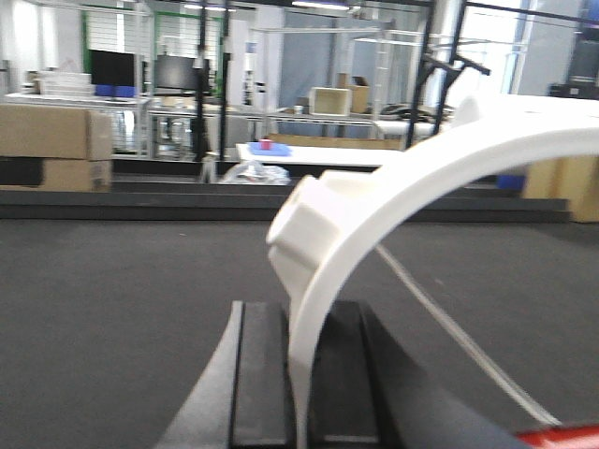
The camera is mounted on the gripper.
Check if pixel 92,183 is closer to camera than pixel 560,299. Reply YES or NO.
NO
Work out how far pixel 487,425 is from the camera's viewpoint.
2.7 in
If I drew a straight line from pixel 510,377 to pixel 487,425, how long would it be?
28.5 in
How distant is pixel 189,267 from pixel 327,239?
36.2 in
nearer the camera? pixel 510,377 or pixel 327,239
pixel 327,239
